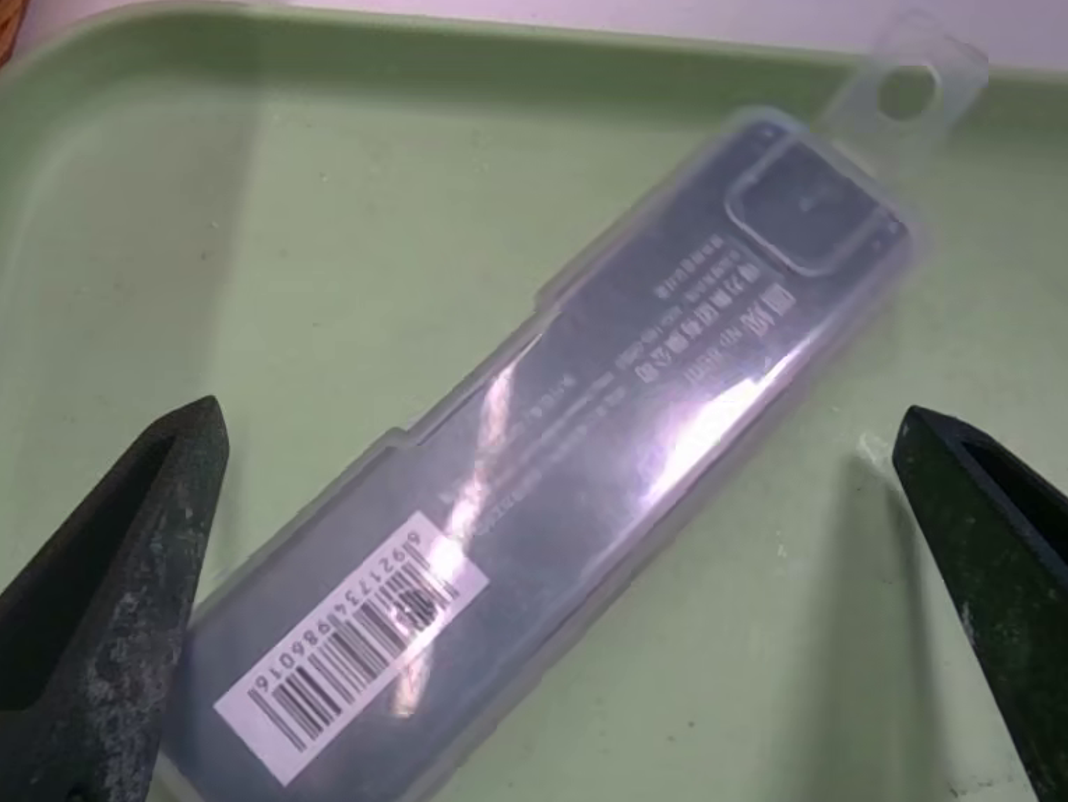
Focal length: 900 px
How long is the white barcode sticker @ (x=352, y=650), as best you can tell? Around 3.4 centimeters, longest side.
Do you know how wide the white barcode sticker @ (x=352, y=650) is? 1.3 centimeters or so.
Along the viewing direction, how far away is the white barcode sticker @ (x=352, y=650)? 11.0 centimeters, roughly.
